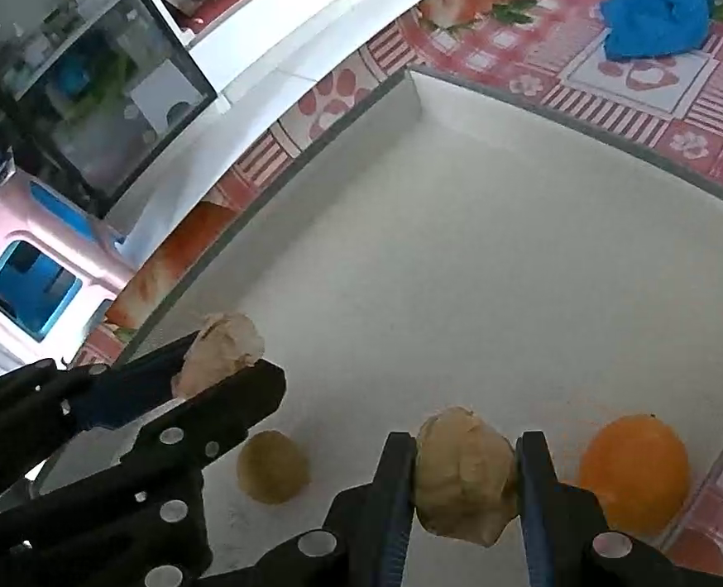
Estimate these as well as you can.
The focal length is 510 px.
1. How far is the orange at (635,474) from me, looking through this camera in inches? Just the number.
4.5
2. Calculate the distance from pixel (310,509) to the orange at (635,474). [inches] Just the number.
4.6
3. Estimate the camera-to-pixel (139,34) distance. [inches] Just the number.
47.8
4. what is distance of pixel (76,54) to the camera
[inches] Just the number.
45.0
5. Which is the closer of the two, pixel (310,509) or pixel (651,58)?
pixel (310,509)
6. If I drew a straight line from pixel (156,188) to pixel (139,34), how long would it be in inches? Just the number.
18.2
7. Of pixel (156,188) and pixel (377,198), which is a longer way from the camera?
pixel (156,188)
